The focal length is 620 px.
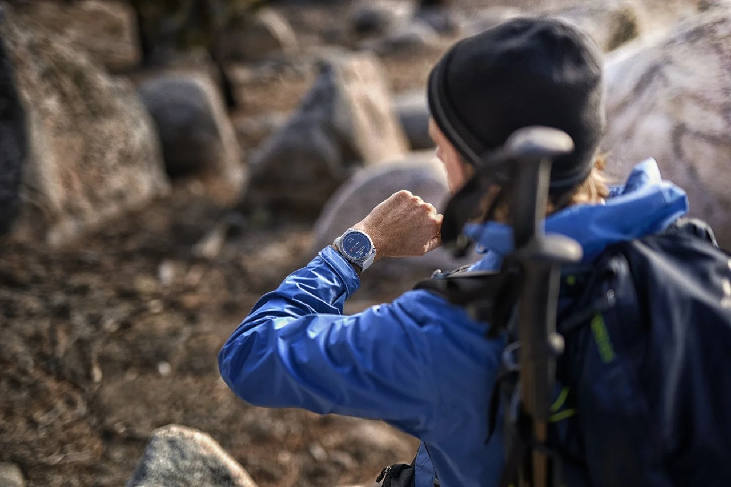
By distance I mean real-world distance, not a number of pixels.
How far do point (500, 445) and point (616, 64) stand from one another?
2.54 m

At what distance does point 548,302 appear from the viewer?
97 centimetres

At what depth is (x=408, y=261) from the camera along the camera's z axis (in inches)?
175

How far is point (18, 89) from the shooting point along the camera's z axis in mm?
4387

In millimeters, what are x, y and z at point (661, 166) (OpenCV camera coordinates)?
(1283, -335, 2689)

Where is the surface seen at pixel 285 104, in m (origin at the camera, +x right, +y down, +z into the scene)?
(-1.34, -2.33, 10.41)

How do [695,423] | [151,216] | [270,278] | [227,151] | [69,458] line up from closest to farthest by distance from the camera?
1. [695,423]
2. [69,458]
3. [270,278]
4. [151,216]
5. [227,151]

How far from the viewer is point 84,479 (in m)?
2.61

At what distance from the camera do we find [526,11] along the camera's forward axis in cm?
1345

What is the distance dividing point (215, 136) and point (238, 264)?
2455 mm

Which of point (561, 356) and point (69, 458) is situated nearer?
point (561, 356)

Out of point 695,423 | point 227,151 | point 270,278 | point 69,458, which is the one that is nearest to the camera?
point 695,423

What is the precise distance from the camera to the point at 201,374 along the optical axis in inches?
132

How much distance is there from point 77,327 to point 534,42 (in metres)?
3.22

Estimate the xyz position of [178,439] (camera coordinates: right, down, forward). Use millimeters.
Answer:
(-600, 630, 1988)

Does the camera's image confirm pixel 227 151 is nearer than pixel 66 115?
No

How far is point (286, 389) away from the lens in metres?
1.23

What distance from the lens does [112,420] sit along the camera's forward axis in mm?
2949

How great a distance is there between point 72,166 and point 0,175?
0.63 metres

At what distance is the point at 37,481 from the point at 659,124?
10.0 feet

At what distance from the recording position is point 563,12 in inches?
185

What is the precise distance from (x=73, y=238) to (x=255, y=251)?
137 cm
